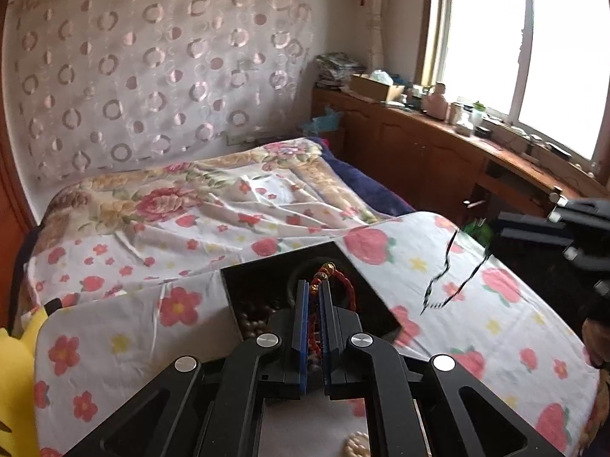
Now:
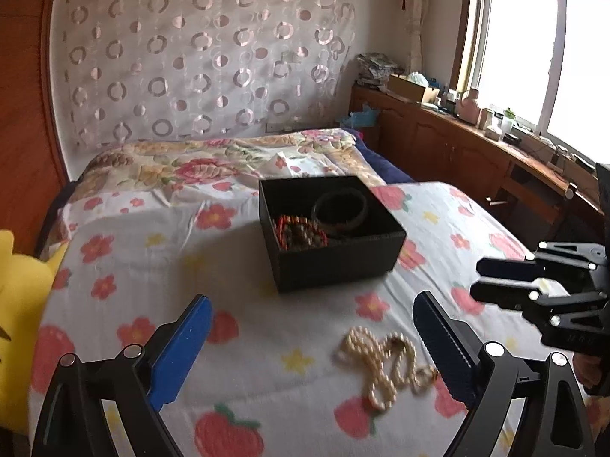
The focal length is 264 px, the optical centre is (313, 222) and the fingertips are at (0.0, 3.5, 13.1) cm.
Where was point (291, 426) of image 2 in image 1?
out of view
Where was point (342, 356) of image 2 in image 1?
out of view
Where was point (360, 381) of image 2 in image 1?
out of view
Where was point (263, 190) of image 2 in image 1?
[225, 277]
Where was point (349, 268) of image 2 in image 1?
[338, 366]
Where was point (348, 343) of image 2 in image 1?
[349, 451]
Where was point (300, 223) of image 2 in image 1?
[274, 313]
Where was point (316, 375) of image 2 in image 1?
out of view
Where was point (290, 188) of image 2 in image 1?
[255, 272]
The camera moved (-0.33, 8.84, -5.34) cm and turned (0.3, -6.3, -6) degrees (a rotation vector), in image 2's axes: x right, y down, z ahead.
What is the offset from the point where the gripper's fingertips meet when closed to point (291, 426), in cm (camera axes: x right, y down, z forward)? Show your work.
Match in image 1: out of view, so can't triangulate
Depth by eye: about 14.5 cm
Right of the camera: about -1.5 cm
Down from the camera: about 14.4 cm
From the fingertips = (right, down, depth) - fingertips = (-1.5, 14.4, 14.5) - (0.0, 3.5, 13.1) = (-1.5, 10.9, 1.4) cm
Would the fingertips close on that exact spot? no
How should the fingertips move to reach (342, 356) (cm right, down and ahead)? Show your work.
Match in image 1: out of view, so can't triangulate
Depth by eye: about 19.7 cm
Right of the camera: about 2.4 cm
Down from the camera: about 11.0 cm
From the fingertips = (right, down, depth) - fingertips = (2.4, 11.0, 19.7) - (0.0, 3.5, 13.1) = (2.4, 7.5, 6.6) cm
Would the fingertips close on that exact spot? no
